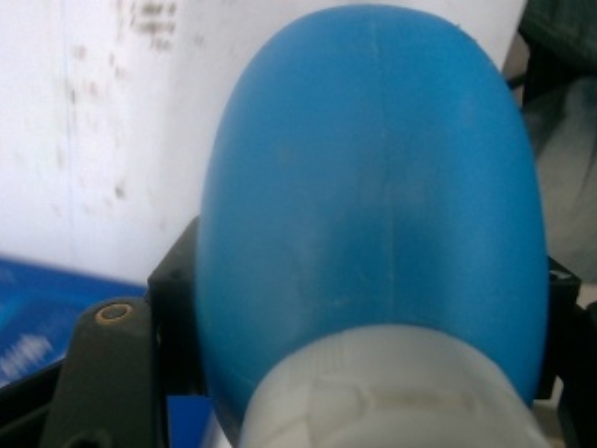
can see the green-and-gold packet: Nope
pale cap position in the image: (392, 400)
